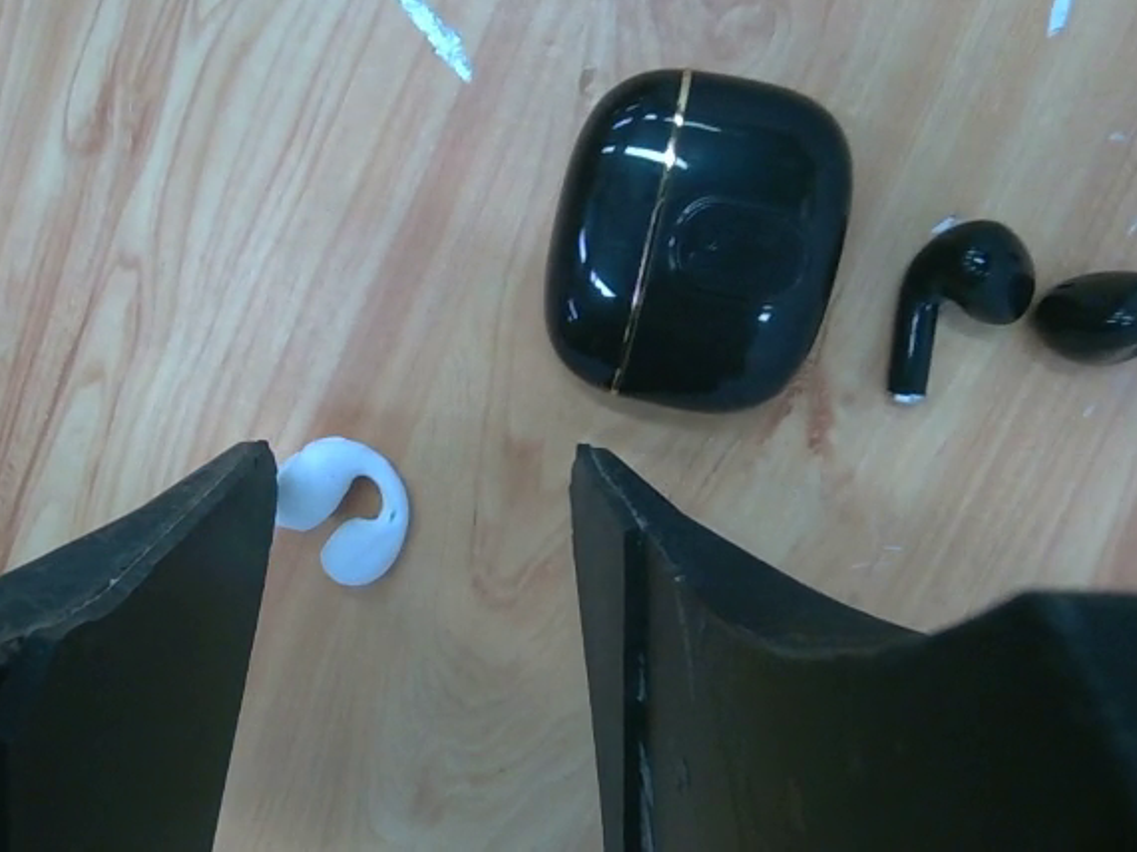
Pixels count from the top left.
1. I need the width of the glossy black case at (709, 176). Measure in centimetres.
4.3 centimetres.
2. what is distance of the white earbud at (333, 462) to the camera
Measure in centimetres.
16.2 centimetres.
